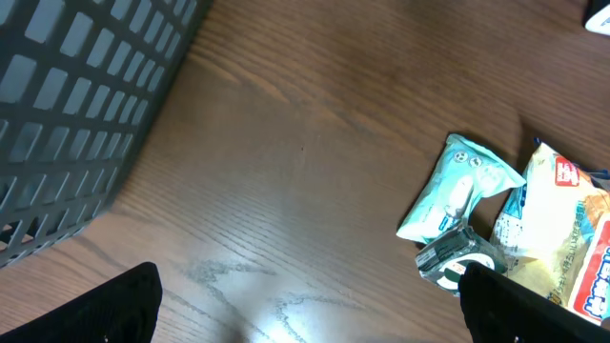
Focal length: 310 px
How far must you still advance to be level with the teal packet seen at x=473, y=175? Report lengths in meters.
0.207m

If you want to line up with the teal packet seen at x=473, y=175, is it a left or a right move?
right

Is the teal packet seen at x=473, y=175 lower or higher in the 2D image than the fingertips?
higher

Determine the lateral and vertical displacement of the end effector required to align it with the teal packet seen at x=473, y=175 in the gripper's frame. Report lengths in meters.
0.168m right, then 0.068m down

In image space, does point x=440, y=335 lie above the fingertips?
no

